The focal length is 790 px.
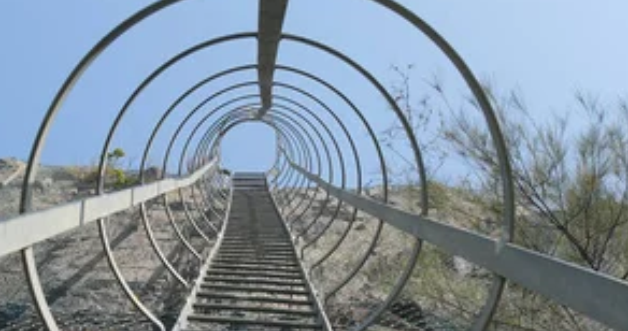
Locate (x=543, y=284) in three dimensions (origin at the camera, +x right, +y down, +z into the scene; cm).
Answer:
(52, 27, 183)

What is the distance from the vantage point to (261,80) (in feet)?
17.2

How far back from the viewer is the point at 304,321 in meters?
4.52

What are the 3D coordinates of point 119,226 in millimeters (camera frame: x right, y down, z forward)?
(-2152, 677, 8612)

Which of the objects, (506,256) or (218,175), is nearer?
(506,256)

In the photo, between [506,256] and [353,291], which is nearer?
[506,256]

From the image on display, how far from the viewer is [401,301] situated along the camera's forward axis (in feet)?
21.7

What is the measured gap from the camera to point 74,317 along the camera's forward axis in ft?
14.8

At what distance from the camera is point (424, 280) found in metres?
8.04

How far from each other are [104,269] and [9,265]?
809mm

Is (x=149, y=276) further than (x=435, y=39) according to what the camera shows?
Yes

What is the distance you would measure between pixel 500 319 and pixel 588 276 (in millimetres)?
5907

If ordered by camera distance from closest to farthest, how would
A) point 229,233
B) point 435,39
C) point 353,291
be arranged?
point 435,39 → point 353,291 → point 229,233

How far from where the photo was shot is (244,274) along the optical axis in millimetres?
5980

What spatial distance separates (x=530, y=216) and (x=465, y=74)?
5.59 meters

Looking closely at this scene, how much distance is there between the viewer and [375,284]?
7.92 meters

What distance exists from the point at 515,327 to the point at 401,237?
3400mm

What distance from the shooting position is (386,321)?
5.93m

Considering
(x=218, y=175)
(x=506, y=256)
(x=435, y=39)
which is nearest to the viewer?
(x=506, y=256)

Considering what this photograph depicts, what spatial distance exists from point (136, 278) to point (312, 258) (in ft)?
8.51

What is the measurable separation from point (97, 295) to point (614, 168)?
15.6 ft

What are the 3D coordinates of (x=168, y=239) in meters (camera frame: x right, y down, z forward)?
(-1.60, 0.82, 8.59)

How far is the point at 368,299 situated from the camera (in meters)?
6.61
